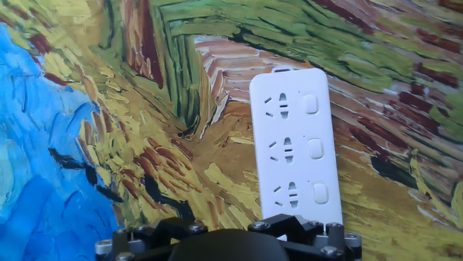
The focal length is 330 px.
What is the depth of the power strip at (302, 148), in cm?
30.9
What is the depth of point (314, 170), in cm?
30.3
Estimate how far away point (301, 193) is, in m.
0.304
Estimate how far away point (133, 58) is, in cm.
33.4
